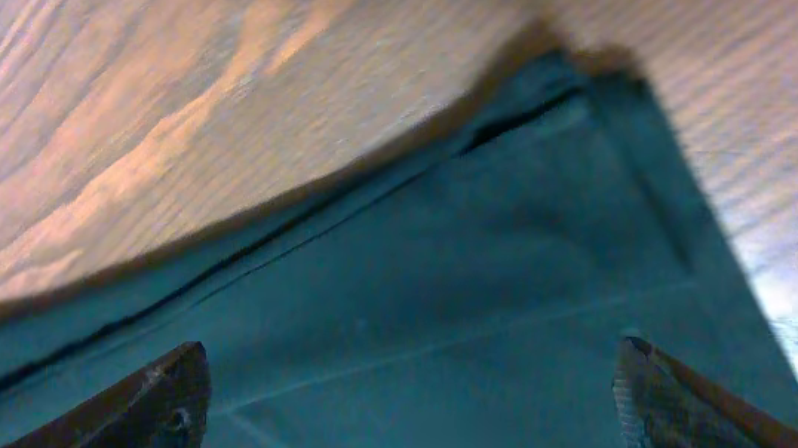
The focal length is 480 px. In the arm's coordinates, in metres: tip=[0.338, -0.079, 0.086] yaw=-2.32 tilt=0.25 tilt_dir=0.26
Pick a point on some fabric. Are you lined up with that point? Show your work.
Fabric: at (407, 315)
Going straight down, the gripper lands at: (461, 222)
Gap right in the image ≈ -0.021 m
Gap up in the image ≈ -0.045 m
Image right, in the arm's axes = (cos(yaw), sin(yaw)) = (cos(-2.32), sin(-2.32)) = (-0.681, -0.732)
Image up, in the arm's axes = (-sin(yaw), cos(yaw)) = (0.732, -0.681)
Move = gap right · image right + gap up · image up = -0.021 · (-0.681, -0.732) + (-0.045) · (0.732, -0.681) = (-0.019, 0.046) m
Goal = tip + move = (0.338, -0.079) + (-0.019, 0.046) = (0.319, -0.033) m
Distance to move = √((-0.019)² + 0.046²) = 0.050 m
Lined up (within 0.02 m)? 0.050 ≥ 0.02, so no
